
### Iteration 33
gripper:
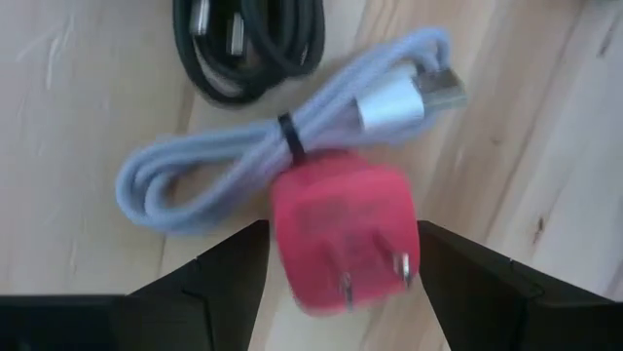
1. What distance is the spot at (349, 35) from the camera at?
The estimated depth of the spot at (349, 35) from the camera is 101 millimetres.
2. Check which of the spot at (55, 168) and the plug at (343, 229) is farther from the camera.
Of the spot at (55, 168) and the plug at (343, 229), the one sitting further away is the spot at (55, 168).
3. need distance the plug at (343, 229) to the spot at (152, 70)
A string stretched from the plug at (343, 229) to the spot at (152, 70) would measure 72 millimetres.

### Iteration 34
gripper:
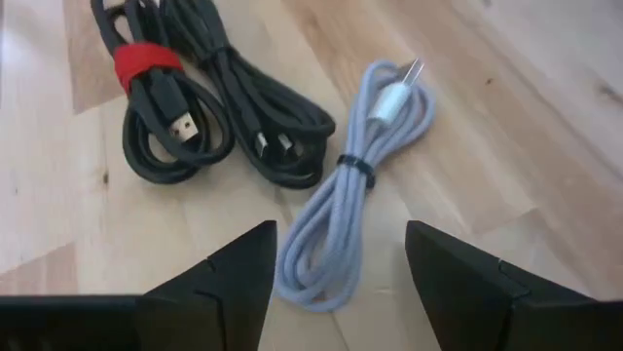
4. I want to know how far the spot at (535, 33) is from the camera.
In camera coordinates, the spot at (535, 33) has a depth of 152 millimetres.
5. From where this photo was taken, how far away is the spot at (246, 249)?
In camera coordinates, the spot at (246, 249) has a depth of 80 millimetres.
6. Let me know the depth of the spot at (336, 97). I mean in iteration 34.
The distance from the camera to the spot at (336, 97) is 154 millimetres.
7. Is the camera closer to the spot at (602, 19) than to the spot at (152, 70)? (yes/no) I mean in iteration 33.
No

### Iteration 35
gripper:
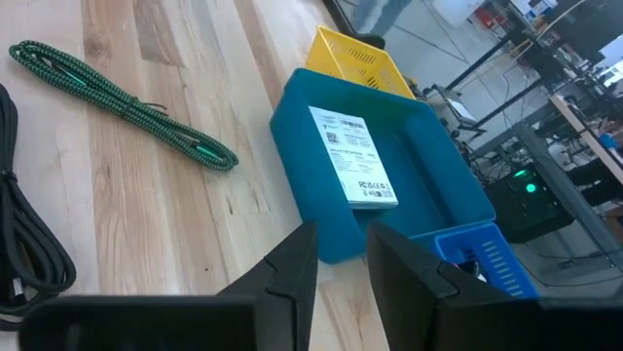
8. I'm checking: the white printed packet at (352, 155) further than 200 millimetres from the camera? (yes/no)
Yes

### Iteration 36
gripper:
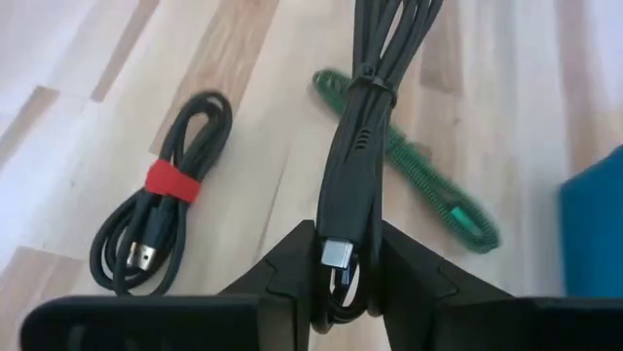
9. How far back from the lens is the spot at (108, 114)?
The z-distance from the camera to the spot at (108, 114) is 213 millimetres.

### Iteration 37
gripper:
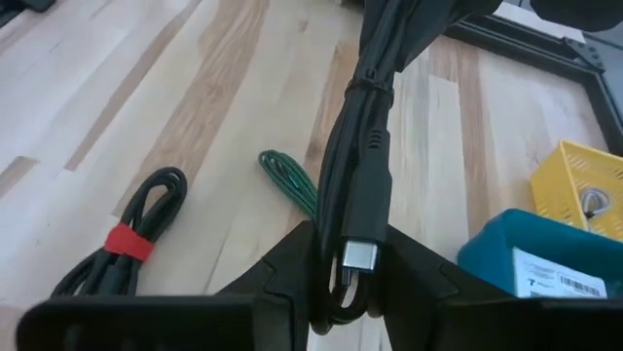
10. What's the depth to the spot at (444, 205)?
By my estimate, the spot at (444, 205) is 321 millimetres from the camera.
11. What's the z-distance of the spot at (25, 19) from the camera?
The camera depth at the spot at (25, 19) is 320 millimetres.
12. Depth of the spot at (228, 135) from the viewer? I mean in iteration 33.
The camera is separated from the spot at (228, 135) by 87 millimetres.

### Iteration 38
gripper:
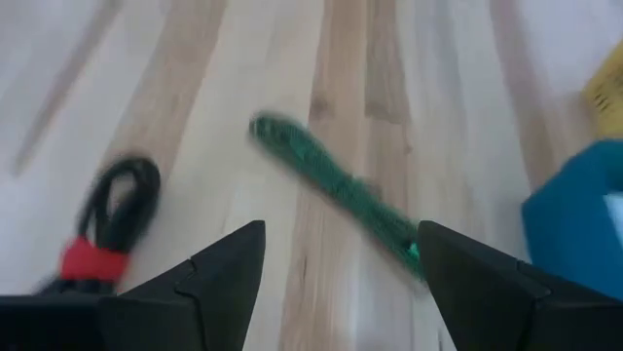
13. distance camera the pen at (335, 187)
In camera coordinates, the pen at (335, 187) has a depth of 211 millimetres.
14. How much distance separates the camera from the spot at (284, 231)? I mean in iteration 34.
The spot at (284, 231) appears at a camera distance of 130 millimetres.
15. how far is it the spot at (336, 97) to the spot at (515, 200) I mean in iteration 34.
From the spot at (336, 97) to the spot at (515, 200) it is 89 millimetres.
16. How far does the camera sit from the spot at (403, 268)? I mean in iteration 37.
The depth of the spot at (403, 268) is 75 millimetres.
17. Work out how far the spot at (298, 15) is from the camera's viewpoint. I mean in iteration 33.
Along the camera's viewing axis, the spot at (298, 15) is 80 millimetres out.
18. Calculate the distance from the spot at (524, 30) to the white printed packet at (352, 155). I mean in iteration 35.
The actual distance between the spot at (524, 30) and the white printed packet at (352, 155) is close to 3185 millimetres.
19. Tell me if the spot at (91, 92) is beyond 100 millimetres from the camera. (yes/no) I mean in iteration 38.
Yes
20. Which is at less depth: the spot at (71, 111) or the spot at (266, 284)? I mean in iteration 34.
Of the spot at (266, 284) and the spot at (71, 111), the one nearer the lens is the spot at (266, 284).
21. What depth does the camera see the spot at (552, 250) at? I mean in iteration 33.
The spot at (552, 250) sits 138 millimetres from the camera.
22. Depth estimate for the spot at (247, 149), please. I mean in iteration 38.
The camera sees the spot at (247, 149) at a depth of 228 millimetres.
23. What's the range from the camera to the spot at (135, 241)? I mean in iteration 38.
The spot at (135, 241) lies at roughly 183 millimetres from the camera.
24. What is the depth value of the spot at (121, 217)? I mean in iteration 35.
Seen from the camera, the spot at (121, 217) lies at a depth of 209 millimetres.
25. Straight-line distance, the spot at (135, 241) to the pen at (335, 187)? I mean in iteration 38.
The actual distance between the spot at (135, 241) and the pen at (335, 187) is close to 125 millimetres.
